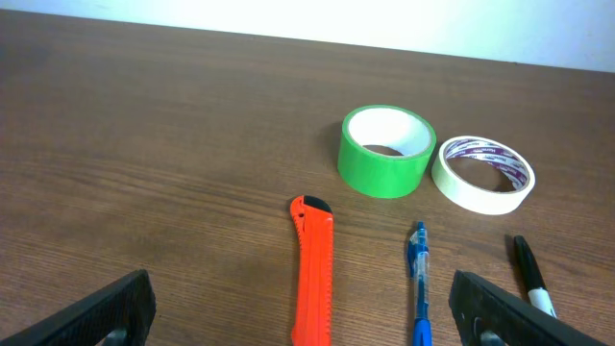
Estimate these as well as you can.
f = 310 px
Input: How far is the pen at column 530, row 272 displaced sideways from the gripper fingers?
Output: Right 17.7 centimeters
Input: Along the tool's pointing axis, how far past the tip is the pen at column 530, row 272?
Output: Roughly 11.7 centimeters
